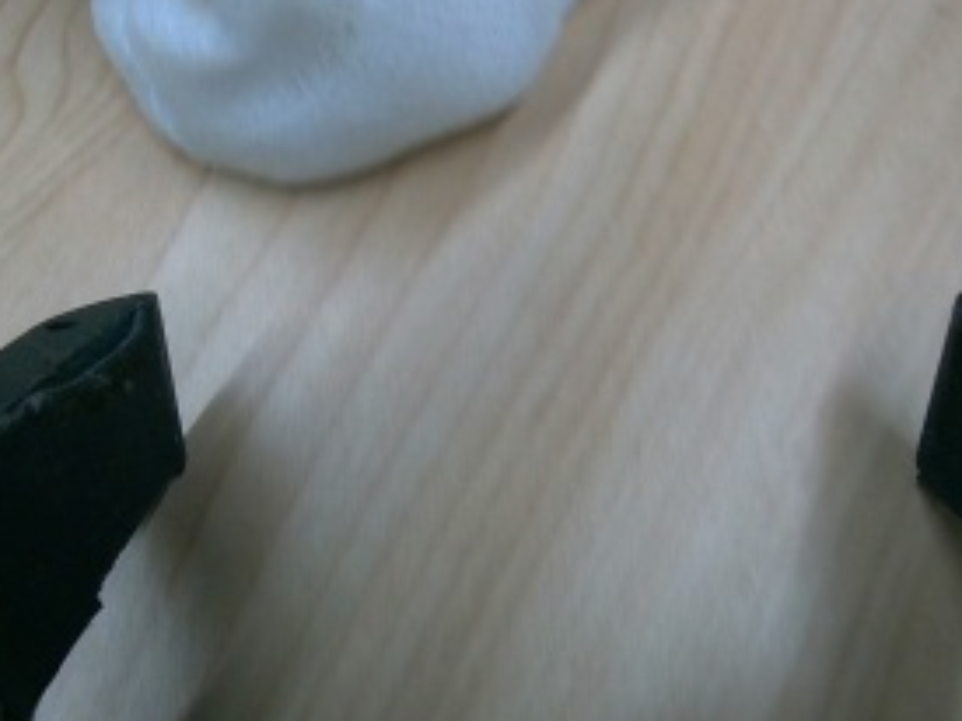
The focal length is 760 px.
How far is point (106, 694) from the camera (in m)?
0.084
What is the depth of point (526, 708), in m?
0.084
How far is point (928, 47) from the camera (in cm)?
12.2
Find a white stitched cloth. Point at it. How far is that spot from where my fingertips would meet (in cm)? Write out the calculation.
Where the fingertips would meet: at (564, 356), depth ~ 11.2 cm
White stitched cloth: at (320, 43), depth ~ 9.6 cm
Ahead = object depth - fingertip depth = 9.6 - 11.2 = -1.6 cm
Right of the fingertips ~ -3.2 cm
Down from the fingertips ~ -4.0 cm
Straight-line distance = sqrt(ahead**2 + right**2 + down**2) = sqrt((-1.6)**2 + (-3.2)**2 + (-4.0)**2) = 5.4 cm
